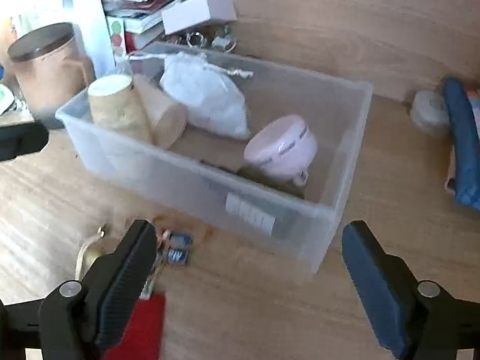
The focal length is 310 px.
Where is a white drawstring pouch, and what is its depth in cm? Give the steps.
Pixel: (191, 80)
Edge pixels: (161, 77), (245, 107)
Size in the image = √((245 - 161)² + (107 - 77)²) = 89 px
True size ≈ 9.0 cm
Depth = focal length · true size / size in the image = 310 · 9.0 / 89 = 31.3 cm
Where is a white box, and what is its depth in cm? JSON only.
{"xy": [202, 9], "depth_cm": 34.6}
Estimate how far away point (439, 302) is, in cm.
6.3
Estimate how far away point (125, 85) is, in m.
0.222
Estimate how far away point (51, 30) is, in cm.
30.6
